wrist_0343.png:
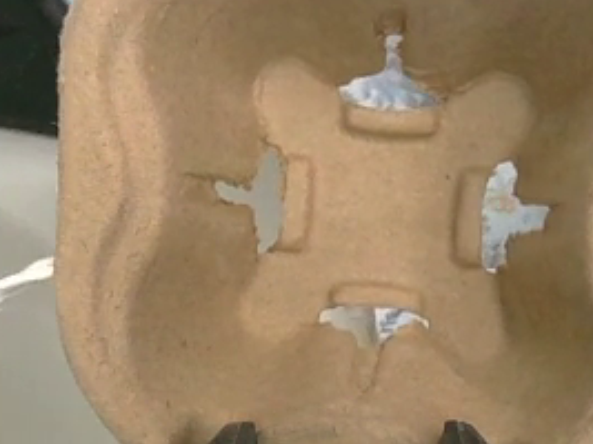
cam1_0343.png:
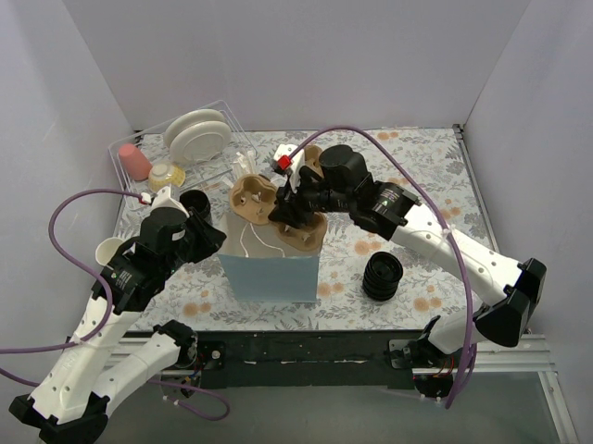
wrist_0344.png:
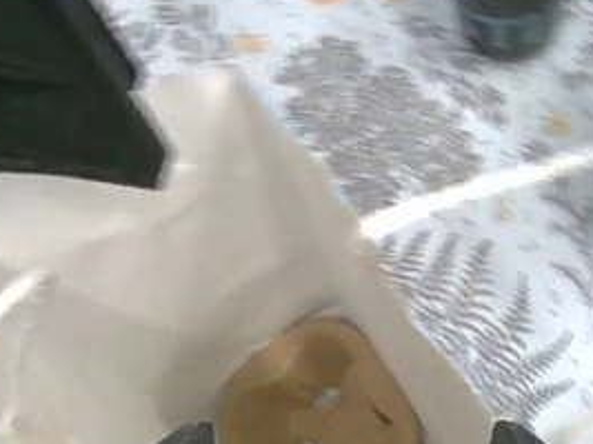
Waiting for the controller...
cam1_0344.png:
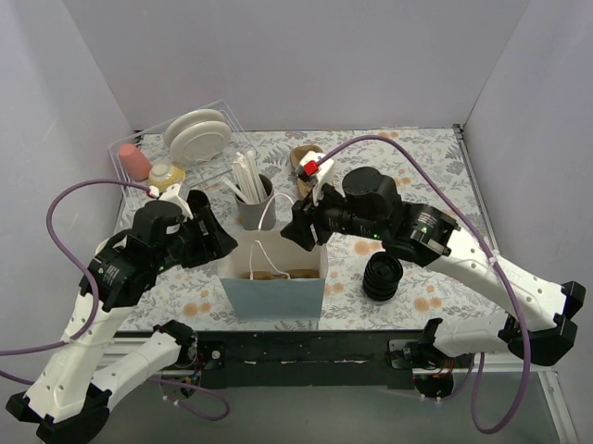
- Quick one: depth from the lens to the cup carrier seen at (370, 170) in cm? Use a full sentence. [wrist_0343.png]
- In camera coordinates, the cup carrier seen at (370, 170) has a depth of 18.2 centimetres.
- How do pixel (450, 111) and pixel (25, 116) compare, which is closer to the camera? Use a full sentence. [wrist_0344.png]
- Between pixel (450, 111) and pixel (25, 116), the one that comes first in depth is pixel (25, 116).
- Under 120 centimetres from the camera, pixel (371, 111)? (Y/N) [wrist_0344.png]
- Y
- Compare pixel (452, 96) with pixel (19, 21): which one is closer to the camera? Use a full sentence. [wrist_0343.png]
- From the camera's viewpoint, the closer of pixel (452, 96) and pixel (19, 21) is pixel (452, 96).
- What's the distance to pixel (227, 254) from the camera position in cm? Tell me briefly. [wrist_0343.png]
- The distance from the camera to pixel (227, 254) is 17.2 centimetres.
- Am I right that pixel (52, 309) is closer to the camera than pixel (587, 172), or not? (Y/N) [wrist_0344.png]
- Y
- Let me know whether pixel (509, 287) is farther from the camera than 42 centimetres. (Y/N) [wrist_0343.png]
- N
